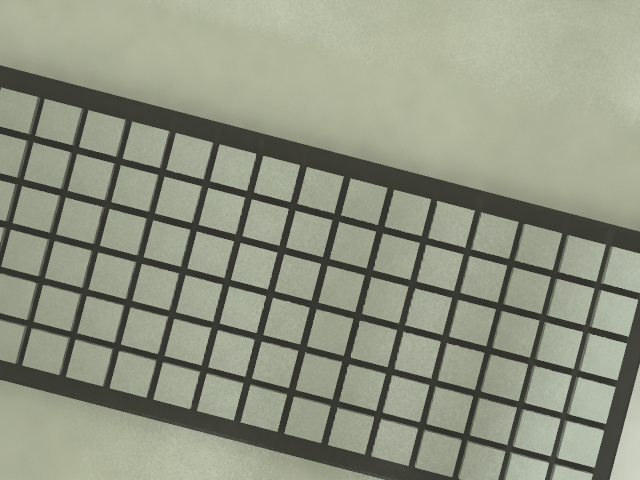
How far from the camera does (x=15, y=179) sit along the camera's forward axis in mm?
342

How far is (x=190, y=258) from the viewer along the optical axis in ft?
1.113

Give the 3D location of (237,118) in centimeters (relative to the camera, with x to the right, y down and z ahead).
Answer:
(-3.6, -5.4, 35.6)

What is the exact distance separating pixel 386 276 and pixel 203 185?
8.7 cm

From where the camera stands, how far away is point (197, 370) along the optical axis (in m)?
0.342

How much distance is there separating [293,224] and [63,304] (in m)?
0.102

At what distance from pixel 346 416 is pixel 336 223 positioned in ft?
0.267

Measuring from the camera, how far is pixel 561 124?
35.6 cm

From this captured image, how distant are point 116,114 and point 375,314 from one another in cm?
13.9

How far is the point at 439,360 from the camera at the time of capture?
34.2 centimetres

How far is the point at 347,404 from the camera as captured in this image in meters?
0.342

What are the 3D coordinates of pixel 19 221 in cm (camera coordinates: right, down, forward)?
(-12.6, -0.8, 33.9)

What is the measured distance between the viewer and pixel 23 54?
35.6 cm

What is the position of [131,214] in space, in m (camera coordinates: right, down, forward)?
(-0.080, -0.011, 0.342)

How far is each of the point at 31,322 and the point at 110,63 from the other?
118mm

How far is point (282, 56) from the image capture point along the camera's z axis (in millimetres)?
356

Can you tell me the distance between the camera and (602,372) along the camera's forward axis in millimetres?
339

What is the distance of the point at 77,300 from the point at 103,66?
104mm
